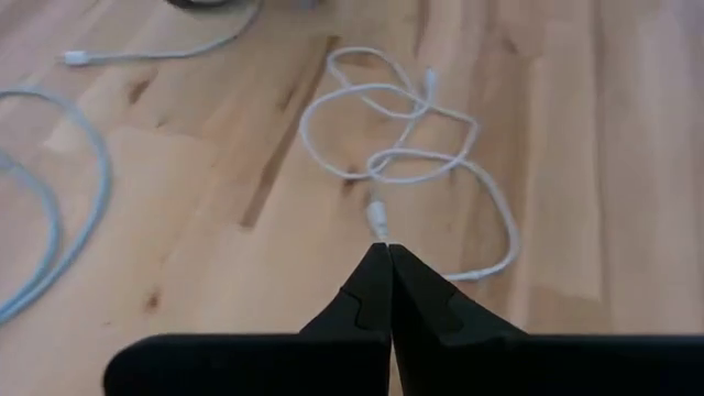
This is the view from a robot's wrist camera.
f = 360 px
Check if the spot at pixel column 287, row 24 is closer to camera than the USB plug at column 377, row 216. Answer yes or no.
No
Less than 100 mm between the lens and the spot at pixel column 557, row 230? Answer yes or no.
No
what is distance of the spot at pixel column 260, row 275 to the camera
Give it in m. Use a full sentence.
The depth of the spot at pixel column 260, row 275 is 0.220 m.
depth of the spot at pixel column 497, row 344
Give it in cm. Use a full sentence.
Measured from the camera, the spot at pixel column 497, row 344 is 4.1 cm away.
